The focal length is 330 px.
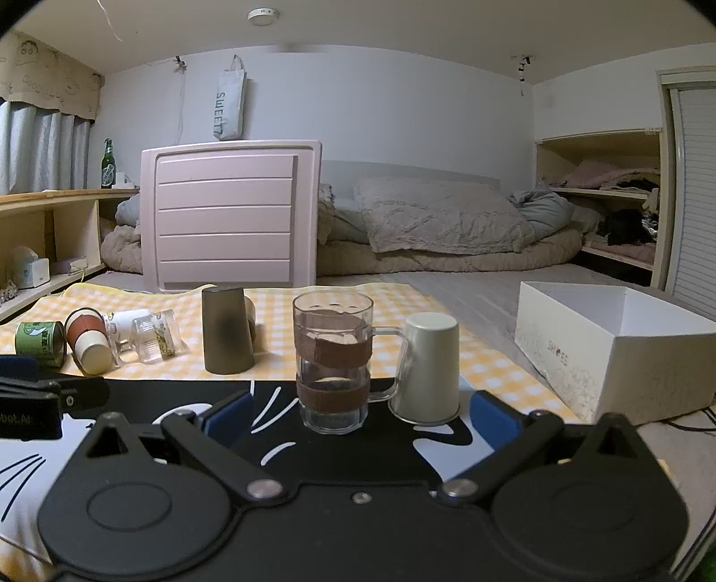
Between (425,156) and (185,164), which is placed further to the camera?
(425,156)

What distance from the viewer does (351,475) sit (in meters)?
0.261

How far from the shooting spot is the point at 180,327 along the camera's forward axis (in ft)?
1.908

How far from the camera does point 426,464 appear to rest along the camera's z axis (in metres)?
0.274

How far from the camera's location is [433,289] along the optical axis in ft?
3.060

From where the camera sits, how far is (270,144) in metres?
0.774

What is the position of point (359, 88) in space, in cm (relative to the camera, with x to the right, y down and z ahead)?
(-2.6, -98.5, 124.2)

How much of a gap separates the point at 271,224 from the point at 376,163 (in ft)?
2.437

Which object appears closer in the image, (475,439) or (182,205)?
(475,439)

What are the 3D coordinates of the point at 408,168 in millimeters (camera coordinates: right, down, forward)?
(196, -642, 1400)

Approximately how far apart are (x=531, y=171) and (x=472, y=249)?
2.567ft

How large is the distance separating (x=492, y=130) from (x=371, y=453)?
64.63 inches

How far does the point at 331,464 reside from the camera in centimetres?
27.6

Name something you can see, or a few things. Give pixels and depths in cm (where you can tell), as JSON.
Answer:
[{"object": "cream cup", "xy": [428, 370], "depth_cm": 32.6}, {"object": "white shoe box", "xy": [622, 354], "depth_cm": 27.0}, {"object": "upright glass mug", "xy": [334, 361]}]

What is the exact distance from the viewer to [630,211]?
1.101m

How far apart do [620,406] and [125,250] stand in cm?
136.4

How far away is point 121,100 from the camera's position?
102.3 cm

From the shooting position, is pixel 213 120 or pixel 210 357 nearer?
pixel 210 357
